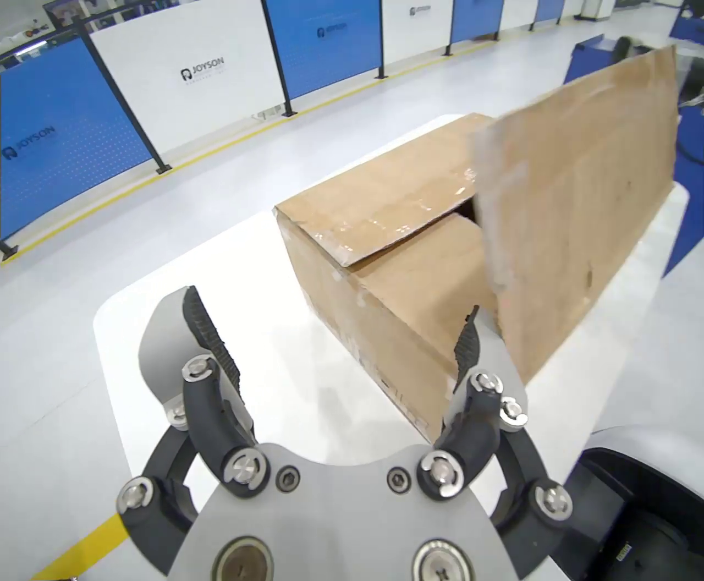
Q1. Looking at this photo, what's the depth of pixel (x=498, y=43)? Measure in m.
A1. 3.68

Q2. please estimate depth for pixel (x=67, y=111)
Measure in m.
A2. 1.66

Q3. nearer the camera? pixel (x=221, y=67) or pixel (x=524, y=91)
A3. pixel (x=221, y=67)

Q4. Kindly provide the distance between pixel (x=67, y=111) and pixel (x=221, y=67). Measure in m.
A4. 1.21

Q5. Is it pixel (x=481, y=89) or pixel (x=626, y=328) that's farther from the camera?
A5. pixel (x=481, y=89)

Q6. What's the depth of pixel (x=586, y=68) in this frame? Measure in m.
A6. 0.70

